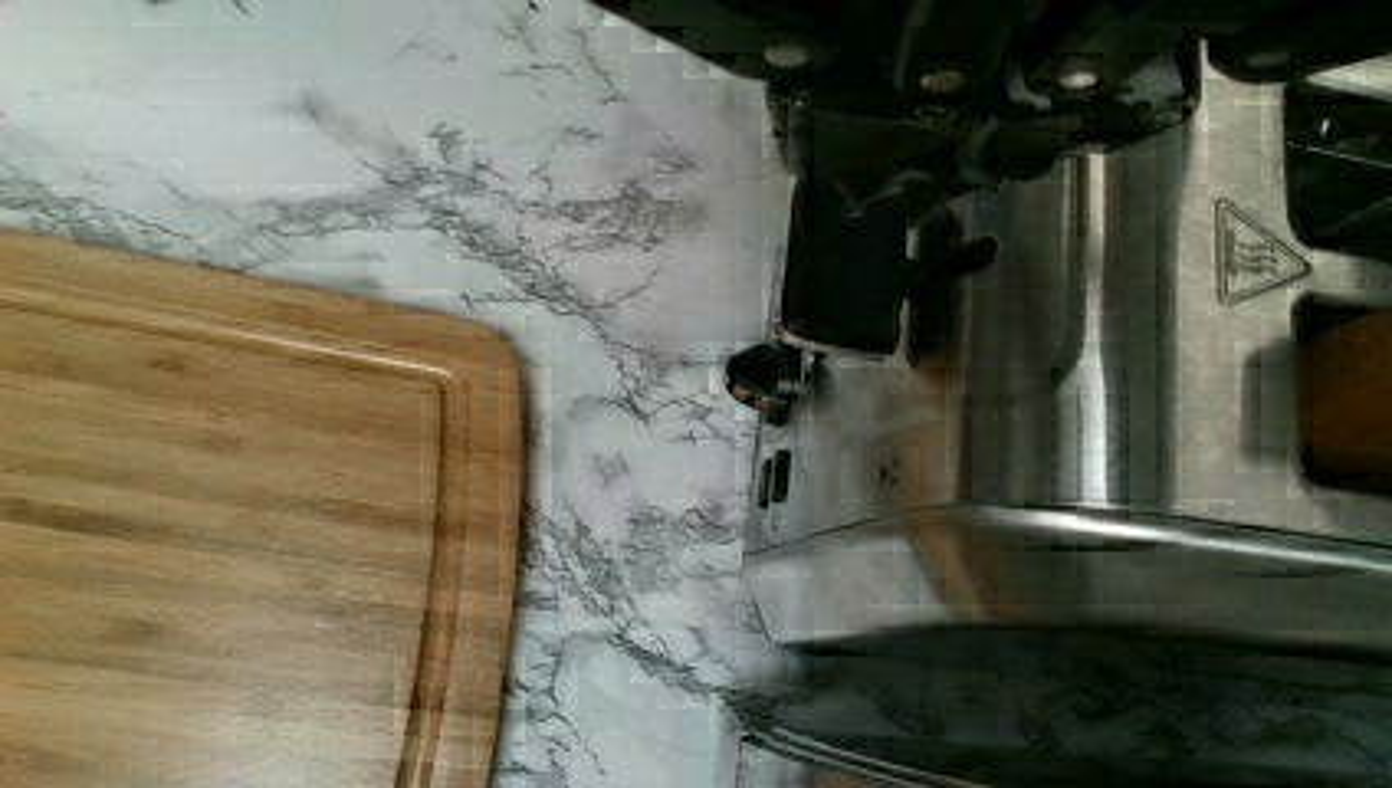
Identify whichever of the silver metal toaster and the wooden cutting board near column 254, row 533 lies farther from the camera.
The wooden cutting board is more distant.

